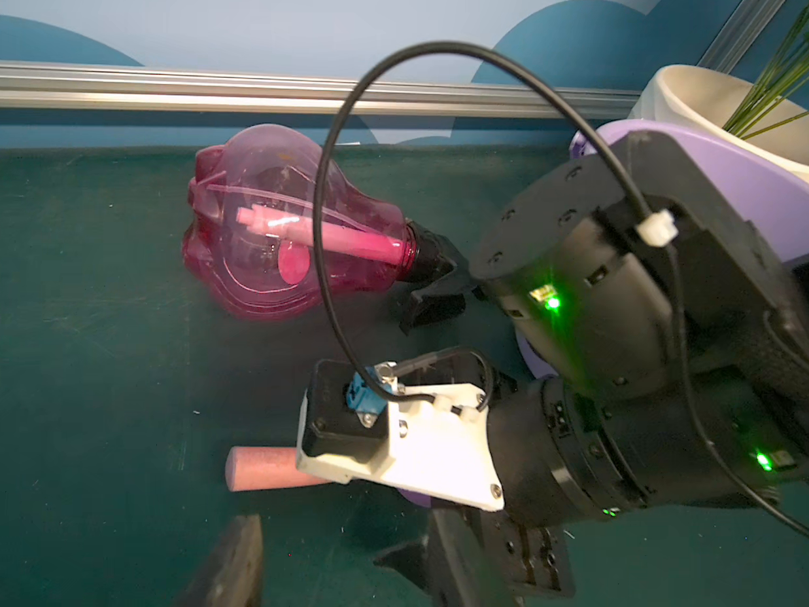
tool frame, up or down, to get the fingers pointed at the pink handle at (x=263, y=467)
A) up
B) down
B)

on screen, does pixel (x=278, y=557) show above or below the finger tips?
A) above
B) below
B)

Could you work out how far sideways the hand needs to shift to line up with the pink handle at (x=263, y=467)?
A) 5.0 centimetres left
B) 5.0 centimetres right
A)

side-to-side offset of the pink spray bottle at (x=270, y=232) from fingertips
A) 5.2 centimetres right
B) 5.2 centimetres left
B)

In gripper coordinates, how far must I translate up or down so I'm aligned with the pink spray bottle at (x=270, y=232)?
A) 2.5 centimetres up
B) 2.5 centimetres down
B)

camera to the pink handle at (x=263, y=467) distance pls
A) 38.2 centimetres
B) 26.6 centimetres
B)

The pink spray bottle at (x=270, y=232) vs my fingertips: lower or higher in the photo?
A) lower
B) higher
B)

